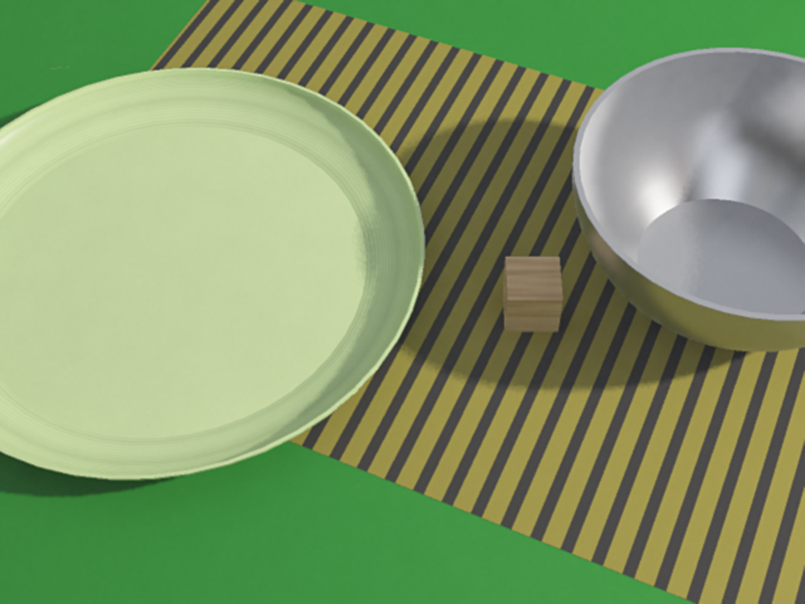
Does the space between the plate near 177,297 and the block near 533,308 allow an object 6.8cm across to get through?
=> no
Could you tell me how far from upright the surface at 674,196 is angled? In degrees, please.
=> 46
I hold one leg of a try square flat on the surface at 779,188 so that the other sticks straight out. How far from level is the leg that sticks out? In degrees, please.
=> 44
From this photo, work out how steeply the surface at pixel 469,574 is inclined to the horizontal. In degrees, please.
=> 0
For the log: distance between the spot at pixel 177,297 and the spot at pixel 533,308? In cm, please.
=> 18.5
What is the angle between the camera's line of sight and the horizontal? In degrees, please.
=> 54
